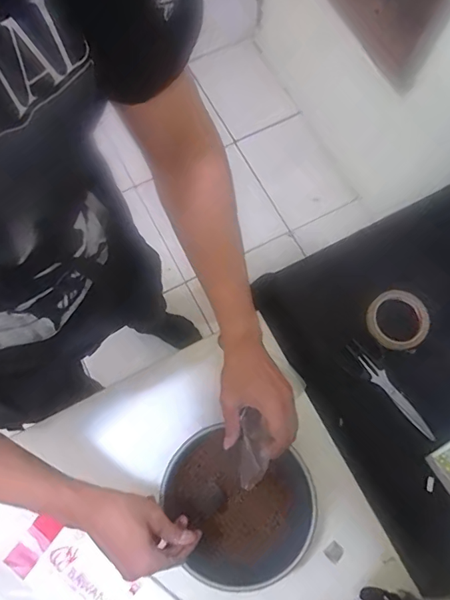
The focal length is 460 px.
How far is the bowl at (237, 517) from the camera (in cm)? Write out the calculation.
Opposite edges: (221, 424), (222, 591)
Actual span ≈ 23.1 cm
Span in the image = √((222 − 221)² + (591 − 424)²) = 167 px
Distance from the camera = focal length × actual span ÷ span in the image = 460 × 23.1 ÷ 167 = 63.6 cm
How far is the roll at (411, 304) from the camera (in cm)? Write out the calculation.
Opposite edges: (365, 319), (430, 319)
Actual span ≈ 10.4 cm
Span in the image = 430 − 365 = 65 px
Distance from the camera = focal length × actual span ÷ span in the image = 460 × 10.4 ÷ 65 = 73.6 cm
